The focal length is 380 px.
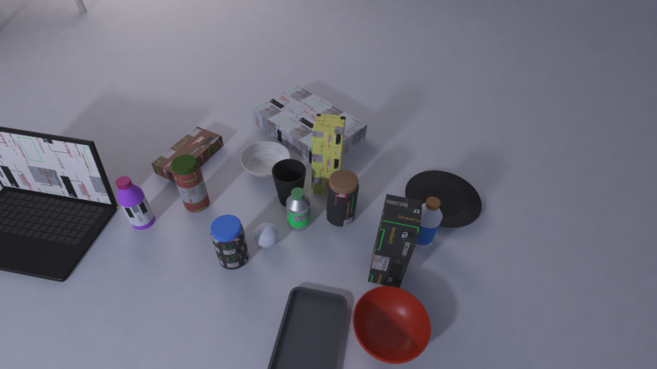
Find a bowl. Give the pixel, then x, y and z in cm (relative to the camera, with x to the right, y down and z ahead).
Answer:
(263, 157), at (-18.6, -7.7, 107.7)

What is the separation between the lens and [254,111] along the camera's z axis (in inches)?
45.20

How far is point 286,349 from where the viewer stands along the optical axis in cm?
72.1

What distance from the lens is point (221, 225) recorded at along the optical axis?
76.4cm

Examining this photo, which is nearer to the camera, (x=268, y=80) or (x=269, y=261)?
(x=269, y=261)

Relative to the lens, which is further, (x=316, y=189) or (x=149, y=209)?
(x=316, y=189)

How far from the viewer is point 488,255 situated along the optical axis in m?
0.888

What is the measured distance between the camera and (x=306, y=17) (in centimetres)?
173.8

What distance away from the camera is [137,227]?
0.889 m

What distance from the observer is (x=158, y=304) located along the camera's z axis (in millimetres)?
774

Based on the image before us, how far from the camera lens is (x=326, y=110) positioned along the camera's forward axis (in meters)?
1.156

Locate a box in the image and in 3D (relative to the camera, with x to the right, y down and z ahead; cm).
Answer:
(326,149), at (-0.4, -8.1, 87.9)

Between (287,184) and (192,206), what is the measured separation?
244mm

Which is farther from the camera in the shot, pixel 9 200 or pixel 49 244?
pixel 9 200

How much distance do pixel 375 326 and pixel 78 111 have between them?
3.671ft

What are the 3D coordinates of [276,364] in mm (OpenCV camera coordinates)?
(-96, 337, 701)

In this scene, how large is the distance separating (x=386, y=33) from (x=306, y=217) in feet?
3.670

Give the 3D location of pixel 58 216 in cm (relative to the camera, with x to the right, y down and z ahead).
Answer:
(-64.7, 7.6, 90.0)

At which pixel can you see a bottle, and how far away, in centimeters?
(134, 203), 83.4 centimeters

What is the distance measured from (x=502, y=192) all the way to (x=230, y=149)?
2.554ft

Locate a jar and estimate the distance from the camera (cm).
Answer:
[342,198], 84.3 cm
